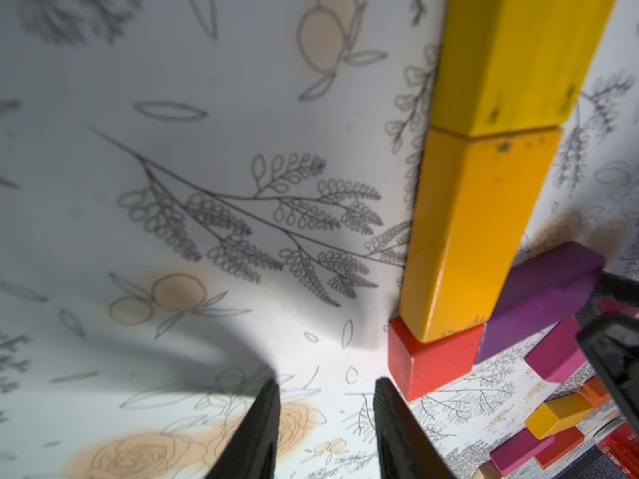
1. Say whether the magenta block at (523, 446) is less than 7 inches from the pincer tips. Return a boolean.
False
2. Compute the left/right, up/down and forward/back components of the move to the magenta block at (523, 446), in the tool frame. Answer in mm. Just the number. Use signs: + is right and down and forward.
[185, 186, 79]
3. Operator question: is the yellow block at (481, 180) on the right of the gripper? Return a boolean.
True
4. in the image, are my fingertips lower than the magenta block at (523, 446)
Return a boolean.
False
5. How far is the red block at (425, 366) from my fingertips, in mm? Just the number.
36
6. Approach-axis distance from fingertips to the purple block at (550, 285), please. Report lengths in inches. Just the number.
0.9
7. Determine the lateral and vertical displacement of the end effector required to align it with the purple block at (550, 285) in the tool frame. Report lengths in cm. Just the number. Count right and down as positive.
[8.7, -2.6]
